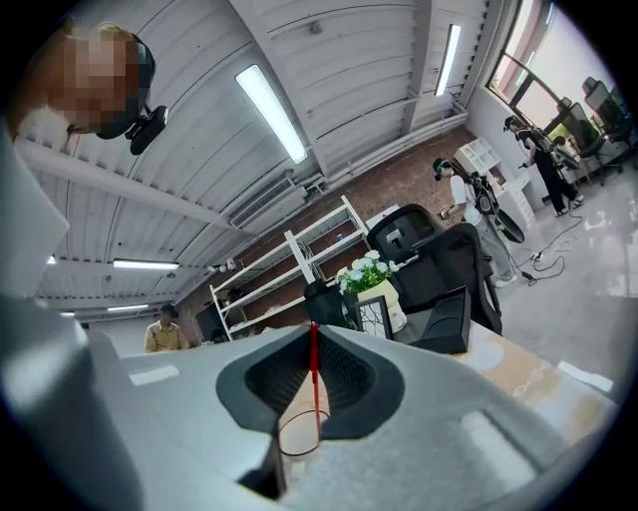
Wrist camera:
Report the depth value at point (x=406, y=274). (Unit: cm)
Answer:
Depth: 49.0 cm.
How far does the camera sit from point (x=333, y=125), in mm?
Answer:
The depth is 1736 mm.
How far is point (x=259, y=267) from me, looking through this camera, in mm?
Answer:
2583 mm from the camera.
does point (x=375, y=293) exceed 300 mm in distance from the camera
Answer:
yes
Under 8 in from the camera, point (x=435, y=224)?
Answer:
no
